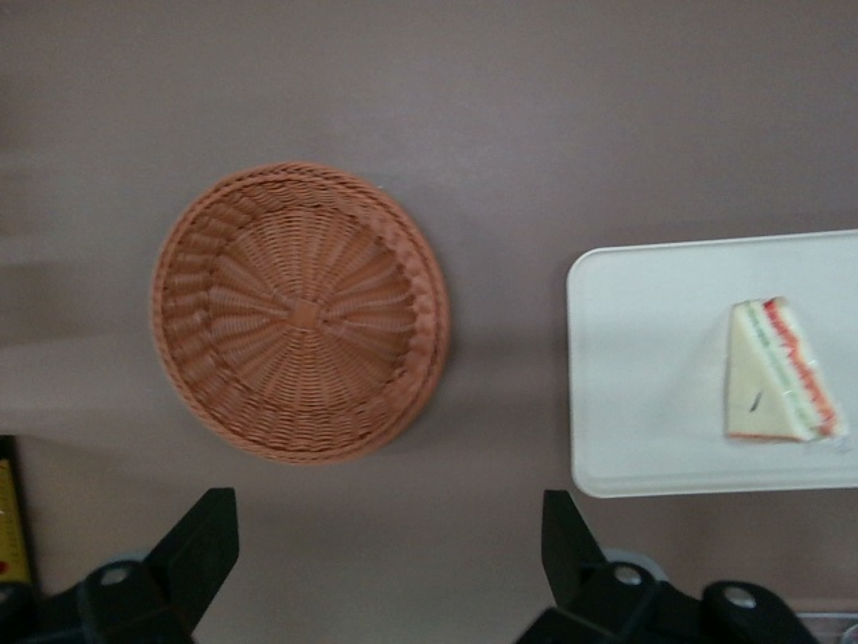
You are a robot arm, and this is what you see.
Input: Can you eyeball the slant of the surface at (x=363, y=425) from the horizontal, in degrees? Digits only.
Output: 56
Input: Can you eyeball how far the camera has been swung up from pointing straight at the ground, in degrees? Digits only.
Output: 10
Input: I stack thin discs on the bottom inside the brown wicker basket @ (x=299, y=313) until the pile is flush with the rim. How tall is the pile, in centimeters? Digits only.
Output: 4.4
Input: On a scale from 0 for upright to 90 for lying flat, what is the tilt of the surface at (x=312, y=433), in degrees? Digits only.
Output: 37
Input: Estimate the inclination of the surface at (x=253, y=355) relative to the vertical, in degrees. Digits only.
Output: 89
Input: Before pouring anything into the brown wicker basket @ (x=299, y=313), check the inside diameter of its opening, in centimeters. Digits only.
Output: 27.4
